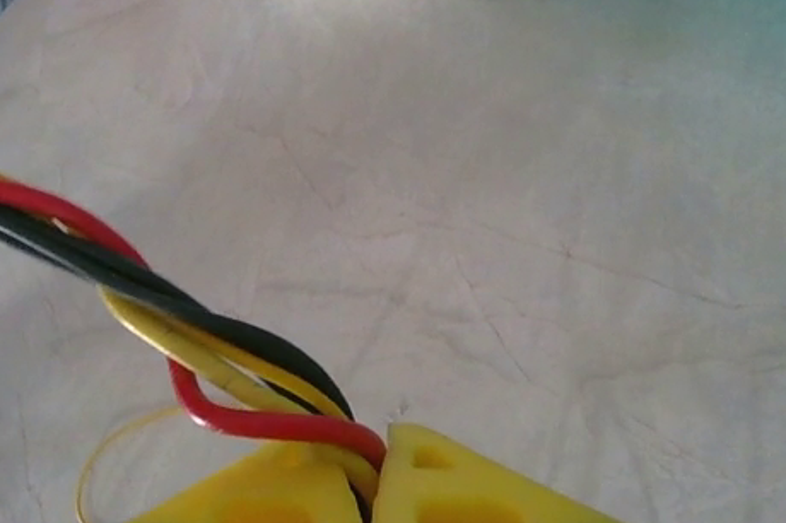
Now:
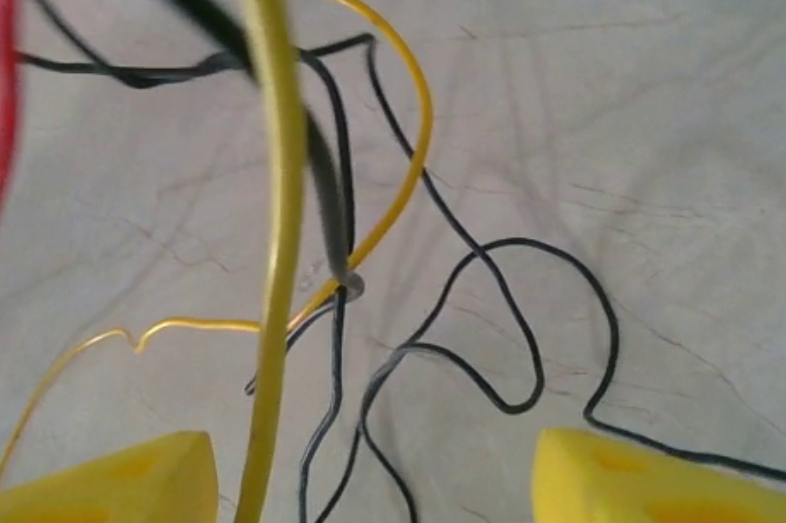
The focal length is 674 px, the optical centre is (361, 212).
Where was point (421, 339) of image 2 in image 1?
hidden
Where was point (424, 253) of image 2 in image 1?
[500, 430]
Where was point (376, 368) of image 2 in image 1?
hidden
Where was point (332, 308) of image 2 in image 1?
hidden
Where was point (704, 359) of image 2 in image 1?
out of view
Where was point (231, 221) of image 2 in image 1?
[327, 339]
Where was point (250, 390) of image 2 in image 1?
hidden
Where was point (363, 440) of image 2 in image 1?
out of view
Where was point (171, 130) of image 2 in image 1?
[276, 230]
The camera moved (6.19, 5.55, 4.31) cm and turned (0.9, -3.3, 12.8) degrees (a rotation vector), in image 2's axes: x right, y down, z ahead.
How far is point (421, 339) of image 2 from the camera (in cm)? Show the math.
Match in image 1: hidden, so can't triangulate
Depth by eye ≈ 18.3 cm
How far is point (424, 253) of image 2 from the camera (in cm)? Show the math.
Match in image 1: (500, 430)
Lens distortion: small
Corrected for the turn = (500, 430) rotated by (-0.9, 3.3, -12.8) degrees = (589, 404)
Parallax in x = 589 - 424 = 165 px
Pixels from centre = 589 - 361 = 228 px
Depth = (focal length · move right - pixels from centre · move ahead) / parallax = (674 · 6.19 - 228 · 4.31) / 165 = (4172.06 - 982.68) / 165 = 3189.38 / 165 = 19.3 cm
